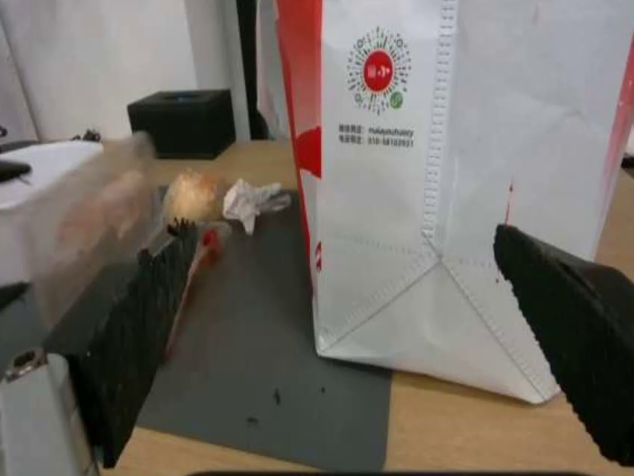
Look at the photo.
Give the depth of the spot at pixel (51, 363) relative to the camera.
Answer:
roughly 69 mm
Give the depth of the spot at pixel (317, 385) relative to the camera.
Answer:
roughly 332 mm
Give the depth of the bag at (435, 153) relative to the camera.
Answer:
roughly 262 mm
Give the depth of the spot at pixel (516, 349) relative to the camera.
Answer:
roughly 287 mm
